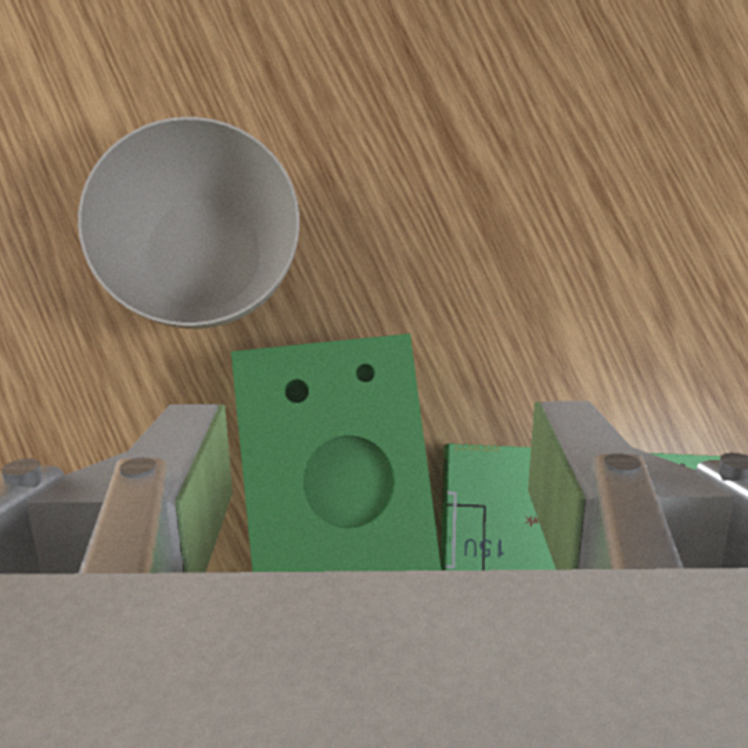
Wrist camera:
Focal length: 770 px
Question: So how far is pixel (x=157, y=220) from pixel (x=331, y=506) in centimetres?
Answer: 18.8

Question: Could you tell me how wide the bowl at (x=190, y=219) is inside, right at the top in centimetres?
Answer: 10.4

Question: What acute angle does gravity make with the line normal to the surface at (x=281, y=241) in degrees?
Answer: 66

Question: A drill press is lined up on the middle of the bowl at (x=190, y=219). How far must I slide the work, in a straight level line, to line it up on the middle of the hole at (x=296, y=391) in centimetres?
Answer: 9.8

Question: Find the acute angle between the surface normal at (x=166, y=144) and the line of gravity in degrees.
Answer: 77

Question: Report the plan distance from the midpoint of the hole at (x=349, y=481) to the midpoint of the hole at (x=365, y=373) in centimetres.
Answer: 5.5

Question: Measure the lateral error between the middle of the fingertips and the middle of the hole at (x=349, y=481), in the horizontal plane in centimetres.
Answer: 1.3

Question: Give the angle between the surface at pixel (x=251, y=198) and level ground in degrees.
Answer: 58

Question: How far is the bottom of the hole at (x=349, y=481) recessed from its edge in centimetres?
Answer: 0.9

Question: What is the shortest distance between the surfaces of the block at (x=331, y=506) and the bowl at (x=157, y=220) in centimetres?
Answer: 1.4

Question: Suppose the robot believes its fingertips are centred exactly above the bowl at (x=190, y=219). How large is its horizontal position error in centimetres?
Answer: 14.0

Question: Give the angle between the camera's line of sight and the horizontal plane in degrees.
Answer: 80

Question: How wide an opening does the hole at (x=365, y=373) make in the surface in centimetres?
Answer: 1.0

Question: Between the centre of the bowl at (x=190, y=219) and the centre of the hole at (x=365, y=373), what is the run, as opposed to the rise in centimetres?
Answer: 11.4

